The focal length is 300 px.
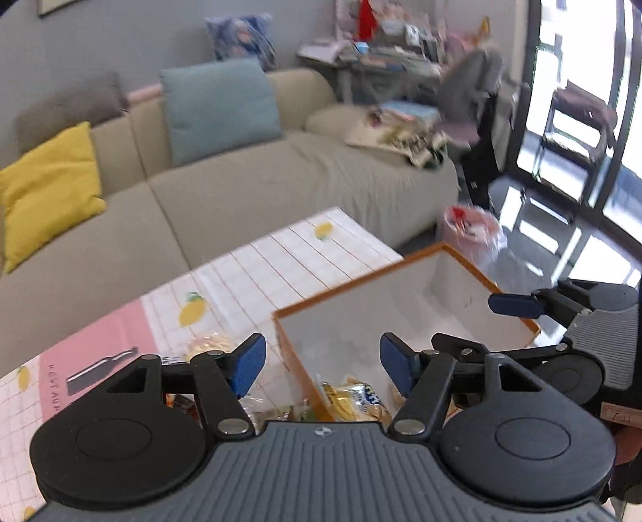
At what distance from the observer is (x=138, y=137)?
92.2cm

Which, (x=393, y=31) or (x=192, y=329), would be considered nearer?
(x=192, y=329)

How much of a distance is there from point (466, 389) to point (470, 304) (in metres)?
0.40

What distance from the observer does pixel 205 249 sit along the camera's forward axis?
64.3cm

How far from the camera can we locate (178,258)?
0.63 meters

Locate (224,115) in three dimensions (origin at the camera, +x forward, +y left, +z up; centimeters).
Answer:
(97.4, 36.5, 57.1)

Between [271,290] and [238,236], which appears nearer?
[271,290]

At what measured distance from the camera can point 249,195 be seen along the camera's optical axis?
77.8cm

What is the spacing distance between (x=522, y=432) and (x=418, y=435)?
0.082ft

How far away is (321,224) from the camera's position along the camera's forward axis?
0.69m

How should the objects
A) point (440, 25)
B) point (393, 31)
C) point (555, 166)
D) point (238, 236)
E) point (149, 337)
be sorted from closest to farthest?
point (149, 337) < point (238, 236) < point (393, 31) < point (440, 25) < point (555, 166)

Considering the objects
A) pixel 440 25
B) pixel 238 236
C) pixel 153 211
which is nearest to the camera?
pixel 238 236

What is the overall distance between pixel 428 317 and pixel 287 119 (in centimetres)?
112.9

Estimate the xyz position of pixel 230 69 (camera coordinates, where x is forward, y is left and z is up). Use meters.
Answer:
(0.964, 0.368, 0.793)

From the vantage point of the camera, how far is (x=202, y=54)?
102.1cm

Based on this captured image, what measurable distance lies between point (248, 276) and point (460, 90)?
1.12 m

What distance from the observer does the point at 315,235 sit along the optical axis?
0.66 metres

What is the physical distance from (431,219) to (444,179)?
0.16 meters

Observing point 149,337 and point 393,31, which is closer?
point 149,337

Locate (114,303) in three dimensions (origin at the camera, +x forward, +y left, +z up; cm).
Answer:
(51.4, 43.4, -7.4)

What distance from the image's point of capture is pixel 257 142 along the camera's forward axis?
1.06 metres

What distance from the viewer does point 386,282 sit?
433mm

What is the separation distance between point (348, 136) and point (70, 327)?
113.3 cm
